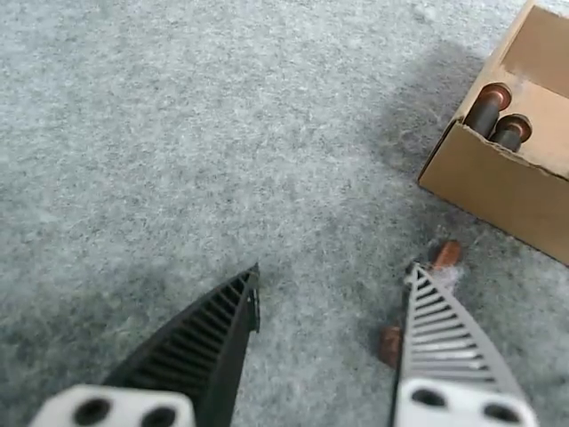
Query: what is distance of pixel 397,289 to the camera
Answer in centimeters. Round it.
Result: Close to 19 cm.
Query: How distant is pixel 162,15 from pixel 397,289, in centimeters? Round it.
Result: ~25 cm
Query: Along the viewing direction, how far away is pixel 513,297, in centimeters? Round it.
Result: 19 cm from the camera.
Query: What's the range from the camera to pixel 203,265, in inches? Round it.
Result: The depth is 7 in.
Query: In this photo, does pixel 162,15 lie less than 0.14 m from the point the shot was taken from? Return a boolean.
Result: false
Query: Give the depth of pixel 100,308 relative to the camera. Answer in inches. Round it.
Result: I'd say 6 in.
